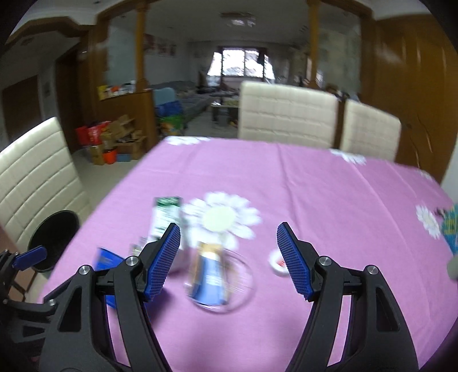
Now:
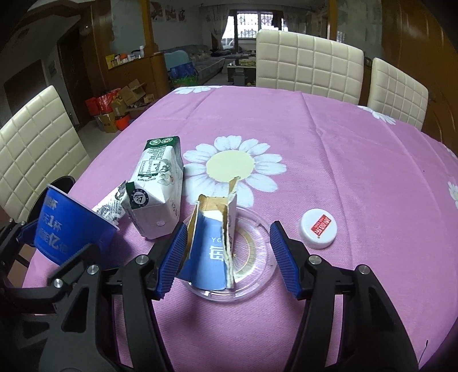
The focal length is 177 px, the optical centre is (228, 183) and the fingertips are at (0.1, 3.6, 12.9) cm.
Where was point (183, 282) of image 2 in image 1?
[189, 300]
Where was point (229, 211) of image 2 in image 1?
[221, 253]
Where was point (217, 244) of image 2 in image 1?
[213, 274]
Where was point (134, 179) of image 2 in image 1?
[155, 232]
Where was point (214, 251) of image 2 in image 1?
[211, 279]
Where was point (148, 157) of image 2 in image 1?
[160, 214]
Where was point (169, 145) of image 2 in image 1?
[175, 205]
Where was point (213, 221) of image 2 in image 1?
[210, 259]
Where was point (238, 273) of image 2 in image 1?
[228, 293]
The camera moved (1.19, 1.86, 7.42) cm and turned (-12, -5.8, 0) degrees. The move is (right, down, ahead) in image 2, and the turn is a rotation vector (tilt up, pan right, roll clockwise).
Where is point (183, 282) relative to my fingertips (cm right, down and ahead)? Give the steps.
In image 1: (189, 300)
Lens distortion: too large to triangulate
Estimated depth ≈ 12.5 cm
Right of the camera ≈ -3.7 cm
Down from the camera ≈ 8.0 cm
From the fingertips = (right, down, depth) - fingertips = (-3.7, 8.0, 12.5) - (0.1, 3.6, 12.9) = (-3.8, 4.4, -0.4) cm
Between the fingers? no
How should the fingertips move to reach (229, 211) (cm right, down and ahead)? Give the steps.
In image 1: (221, 253)
Lens distortion: too large to triangulate
Estimated depth ≈ 12.8 cm
Right of the camera = (x - centre x) * depth / focal length = (229 - 228) * 12.8 / 177 = 0.1 cm
Down from the camera = (y - centre y) * depth / focal length = (211 - 183) * 12.8 / 177 = 2.0 cm
From the fingertips = (right, down, depth) - fingertips = (0.1, 2.0, 12.8) - (0.1, 3.6, 12.9) = (0.0, -1.6, -0.1) cm
Between the fingers? maybe
